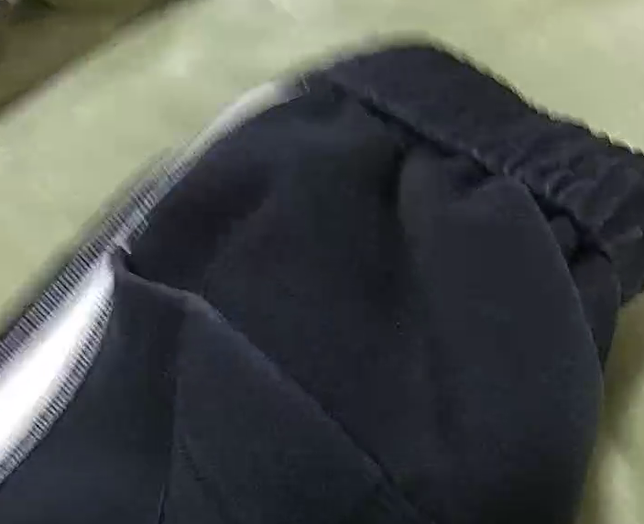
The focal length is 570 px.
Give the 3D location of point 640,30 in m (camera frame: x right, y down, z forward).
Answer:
(0.192, -0.143, 0.277)

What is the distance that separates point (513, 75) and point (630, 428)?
0.193 metres

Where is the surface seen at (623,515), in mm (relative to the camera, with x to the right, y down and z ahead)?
(89, 66, 133)

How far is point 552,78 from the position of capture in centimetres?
26.8

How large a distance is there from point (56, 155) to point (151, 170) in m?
0.127

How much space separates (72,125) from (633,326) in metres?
0.416

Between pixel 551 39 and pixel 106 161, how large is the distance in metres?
0.290

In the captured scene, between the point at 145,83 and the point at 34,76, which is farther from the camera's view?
the point at 34,76

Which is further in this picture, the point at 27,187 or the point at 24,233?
the point at 27,187

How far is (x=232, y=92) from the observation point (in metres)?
0.356

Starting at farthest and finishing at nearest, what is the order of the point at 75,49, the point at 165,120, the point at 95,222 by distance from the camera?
the point at 75,49 → the point at 165,120 → the point at 95,222

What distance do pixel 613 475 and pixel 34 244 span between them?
0.333 metres

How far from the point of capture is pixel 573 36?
289 mm

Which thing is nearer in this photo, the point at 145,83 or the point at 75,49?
the point at 145,83

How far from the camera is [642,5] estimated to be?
296mm

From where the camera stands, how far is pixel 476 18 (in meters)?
0.327

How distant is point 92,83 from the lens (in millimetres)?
469

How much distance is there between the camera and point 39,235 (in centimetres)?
32.9

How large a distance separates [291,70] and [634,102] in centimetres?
20.5

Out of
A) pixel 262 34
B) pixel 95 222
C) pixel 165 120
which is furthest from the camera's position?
pixel 262 34

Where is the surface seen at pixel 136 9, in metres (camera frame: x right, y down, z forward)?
(-0.182, -0.276, 0.536)

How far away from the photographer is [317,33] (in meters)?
0.373

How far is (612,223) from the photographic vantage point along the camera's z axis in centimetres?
12.6
